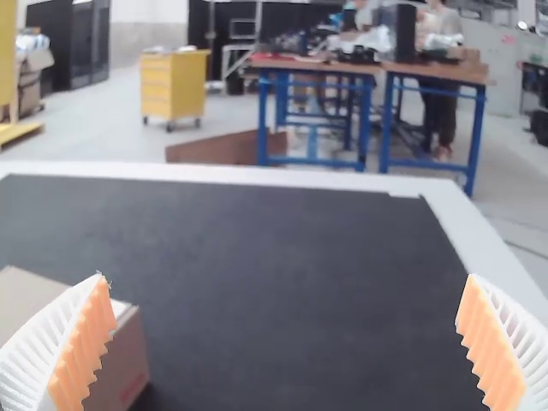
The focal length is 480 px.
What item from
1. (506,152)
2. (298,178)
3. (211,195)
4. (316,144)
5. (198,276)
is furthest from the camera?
(506,152)

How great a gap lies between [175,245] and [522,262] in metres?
2.214

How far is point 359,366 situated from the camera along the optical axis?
456 millimetres

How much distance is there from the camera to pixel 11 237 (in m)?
0.689

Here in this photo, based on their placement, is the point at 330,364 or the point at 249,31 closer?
the point at 330,364

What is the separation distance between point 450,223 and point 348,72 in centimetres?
198.4

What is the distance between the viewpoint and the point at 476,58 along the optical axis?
3.029 metres

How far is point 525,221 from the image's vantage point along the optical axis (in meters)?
2.863

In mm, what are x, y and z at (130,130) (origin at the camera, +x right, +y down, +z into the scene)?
(-1548, -881, 4601)

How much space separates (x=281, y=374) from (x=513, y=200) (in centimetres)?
334.9

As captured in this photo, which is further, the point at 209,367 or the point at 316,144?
the point at 316,144

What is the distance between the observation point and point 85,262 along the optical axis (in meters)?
0.632

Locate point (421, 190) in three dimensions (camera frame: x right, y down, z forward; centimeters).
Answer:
(31.9, -5.7, 103.0)

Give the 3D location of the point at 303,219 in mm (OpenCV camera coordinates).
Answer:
(40, 7, 820)

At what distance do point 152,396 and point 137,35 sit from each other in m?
7.760

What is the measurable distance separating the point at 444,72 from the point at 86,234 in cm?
247.3

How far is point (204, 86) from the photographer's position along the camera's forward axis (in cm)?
460.1

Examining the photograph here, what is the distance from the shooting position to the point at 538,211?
3.039 m

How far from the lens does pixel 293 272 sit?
64.1cm

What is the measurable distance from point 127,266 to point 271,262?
0.205 metres

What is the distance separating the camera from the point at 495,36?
234.84 inches

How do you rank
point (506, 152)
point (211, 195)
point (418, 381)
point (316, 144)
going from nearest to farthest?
point (418, 381), point (211, 195), point (316, 144), point (506, 152)

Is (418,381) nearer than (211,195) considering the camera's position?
Yes
